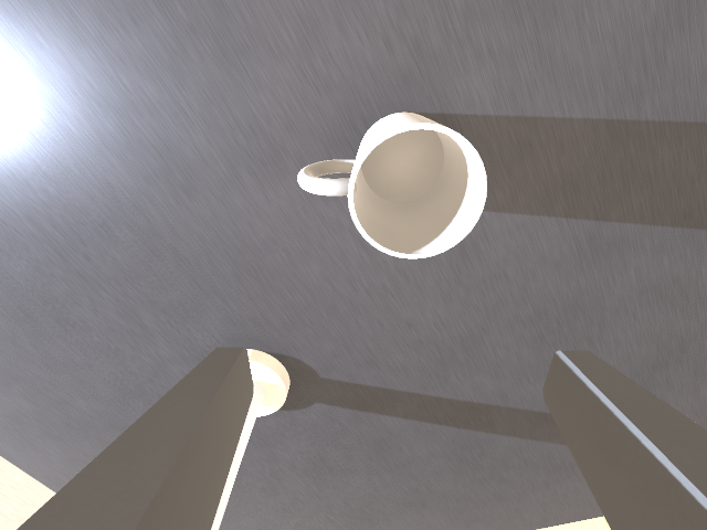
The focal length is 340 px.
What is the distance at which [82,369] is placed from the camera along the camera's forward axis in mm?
410

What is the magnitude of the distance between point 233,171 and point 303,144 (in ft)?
0.22

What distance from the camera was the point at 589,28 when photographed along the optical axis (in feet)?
0.76

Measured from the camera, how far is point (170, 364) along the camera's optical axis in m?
0.40

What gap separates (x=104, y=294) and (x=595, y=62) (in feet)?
1.59

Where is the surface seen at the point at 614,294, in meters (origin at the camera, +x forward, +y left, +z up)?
(0.321, -0.250, -0.028)

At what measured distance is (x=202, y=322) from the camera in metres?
0.37

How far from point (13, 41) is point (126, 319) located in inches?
10.13

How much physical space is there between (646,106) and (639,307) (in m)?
0.19

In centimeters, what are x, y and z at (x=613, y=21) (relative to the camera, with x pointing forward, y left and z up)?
(22.8, -17.7, 16.5)

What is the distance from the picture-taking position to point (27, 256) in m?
0.34

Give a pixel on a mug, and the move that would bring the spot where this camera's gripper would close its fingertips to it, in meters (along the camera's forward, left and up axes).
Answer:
[408, 186], offset (0.190, -0.034, 0.095)

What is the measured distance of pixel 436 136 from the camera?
0.26 meters

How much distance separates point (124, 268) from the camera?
13.41 inches

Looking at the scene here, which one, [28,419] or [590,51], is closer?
[590,51]

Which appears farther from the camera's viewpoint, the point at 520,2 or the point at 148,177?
the point at 148,177

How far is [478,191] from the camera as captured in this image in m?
0.18

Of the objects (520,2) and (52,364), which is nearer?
(520,2)
